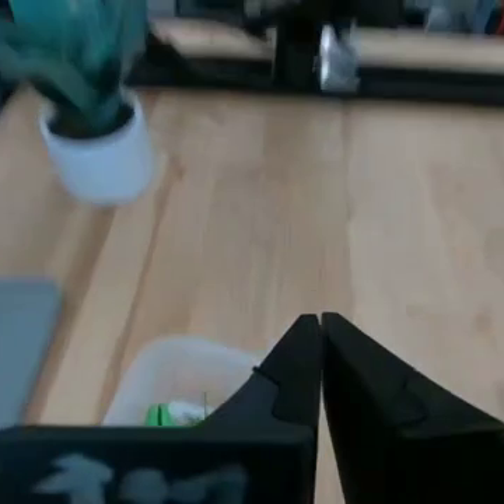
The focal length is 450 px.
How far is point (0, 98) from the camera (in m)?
0.565
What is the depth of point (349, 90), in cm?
57.7
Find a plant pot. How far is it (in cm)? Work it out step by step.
Pixel: (101, 165)
Edge pixels: (52, 158), (151, 144)
Apparent span = sqrt((151 - 52)**2 + (158 - 144)**2) = 100 px
True span ~ 9.3 cm
Depth = focal length * true span / apparent span = 450 * 9.3 / 100 = 41.9 cm
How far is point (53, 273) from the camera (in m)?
0.408
